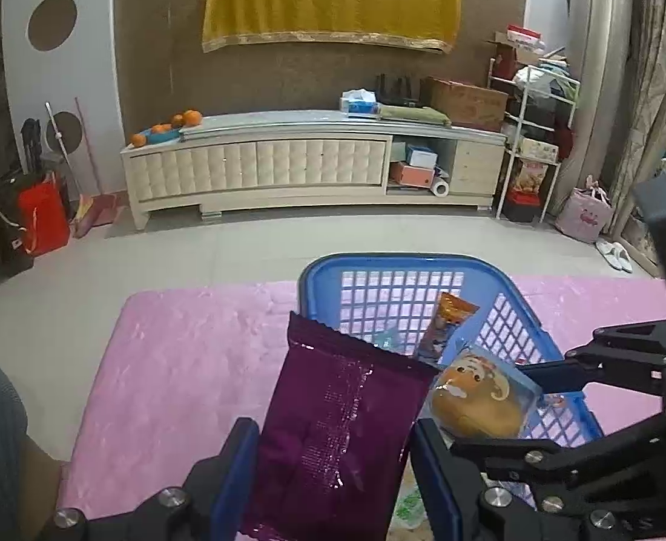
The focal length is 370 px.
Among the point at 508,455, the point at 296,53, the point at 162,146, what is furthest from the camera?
the point at 296,53

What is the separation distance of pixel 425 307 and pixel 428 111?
144.4cm

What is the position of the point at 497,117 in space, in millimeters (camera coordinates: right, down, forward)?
(772, -758, 1546)

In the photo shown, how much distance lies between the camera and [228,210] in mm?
1605

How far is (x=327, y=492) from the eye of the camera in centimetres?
9.4

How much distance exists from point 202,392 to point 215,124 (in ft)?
4.357

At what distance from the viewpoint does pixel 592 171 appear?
5.274 feet

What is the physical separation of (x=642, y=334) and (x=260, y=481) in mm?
199

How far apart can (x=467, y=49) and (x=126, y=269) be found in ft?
6.155

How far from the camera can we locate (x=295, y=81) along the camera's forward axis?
1.607 m

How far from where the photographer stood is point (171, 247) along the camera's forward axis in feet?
4.502

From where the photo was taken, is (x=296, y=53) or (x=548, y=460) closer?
(x=548, y=460)

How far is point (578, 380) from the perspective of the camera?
156 mm

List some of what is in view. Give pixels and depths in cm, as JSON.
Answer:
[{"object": "purple packet", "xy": [336, 455], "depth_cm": 9.9}, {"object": "cream cabinet", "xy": [266, 165], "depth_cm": 147.1}, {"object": "pink mat", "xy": [181, 359], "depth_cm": 36.4}]

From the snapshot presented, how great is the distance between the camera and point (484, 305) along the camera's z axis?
309mm

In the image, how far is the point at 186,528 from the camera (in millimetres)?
60

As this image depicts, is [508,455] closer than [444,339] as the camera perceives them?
Yes

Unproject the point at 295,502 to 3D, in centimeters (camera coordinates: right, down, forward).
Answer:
(-1.1, 6.8, 9.4)
